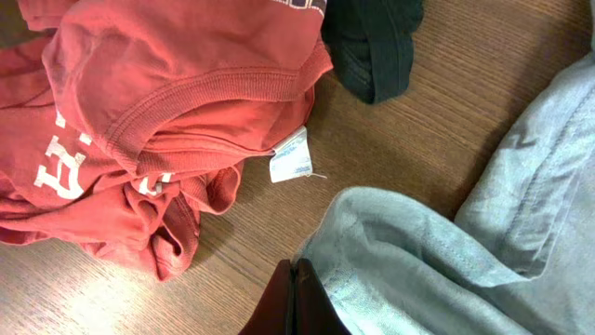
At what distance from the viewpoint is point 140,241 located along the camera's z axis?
214 millimetres

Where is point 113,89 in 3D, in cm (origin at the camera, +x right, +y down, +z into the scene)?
(-10.4, -4.4, 16.8)

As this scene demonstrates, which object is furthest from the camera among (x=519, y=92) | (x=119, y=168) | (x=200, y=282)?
(x=200, y=282)

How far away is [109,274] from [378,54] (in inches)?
10.90

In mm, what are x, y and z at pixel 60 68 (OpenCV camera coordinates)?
(-147, -62, 185)

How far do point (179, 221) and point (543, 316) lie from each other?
258mm

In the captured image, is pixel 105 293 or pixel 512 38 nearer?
pixel 512 38

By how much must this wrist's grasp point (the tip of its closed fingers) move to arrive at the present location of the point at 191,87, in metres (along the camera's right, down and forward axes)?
(-0.062, -0.082, 0.082)

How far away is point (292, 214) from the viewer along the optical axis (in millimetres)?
229

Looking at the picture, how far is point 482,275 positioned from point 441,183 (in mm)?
65

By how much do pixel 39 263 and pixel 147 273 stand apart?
0.402 ft

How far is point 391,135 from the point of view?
21.8 cm

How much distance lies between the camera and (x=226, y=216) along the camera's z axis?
23.8 centimetres

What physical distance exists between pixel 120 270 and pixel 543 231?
318mm

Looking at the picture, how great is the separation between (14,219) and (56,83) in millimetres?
108

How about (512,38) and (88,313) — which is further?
(88,313)

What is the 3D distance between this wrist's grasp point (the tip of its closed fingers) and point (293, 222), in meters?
0.133

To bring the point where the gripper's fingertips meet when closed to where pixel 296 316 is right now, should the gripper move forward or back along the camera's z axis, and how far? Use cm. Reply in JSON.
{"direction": "back", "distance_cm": 2.8}

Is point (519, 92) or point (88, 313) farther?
point (88, 313)

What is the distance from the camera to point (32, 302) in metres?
0.267

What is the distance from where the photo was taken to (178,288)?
0.243 metres

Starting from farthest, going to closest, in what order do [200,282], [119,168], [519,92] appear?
[200,282]
[519,92]
[119,168]

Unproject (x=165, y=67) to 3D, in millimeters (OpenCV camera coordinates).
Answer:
(-75, -57, 170)

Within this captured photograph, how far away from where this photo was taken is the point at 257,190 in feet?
0.769

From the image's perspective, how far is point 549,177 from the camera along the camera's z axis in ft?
0.637

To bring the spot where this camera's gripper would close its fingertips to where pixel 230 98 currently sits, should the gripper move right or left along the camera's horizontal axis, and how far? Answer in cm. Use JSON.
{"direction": "left", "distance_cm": 4.1}

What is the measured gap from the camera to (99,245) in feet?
0.743
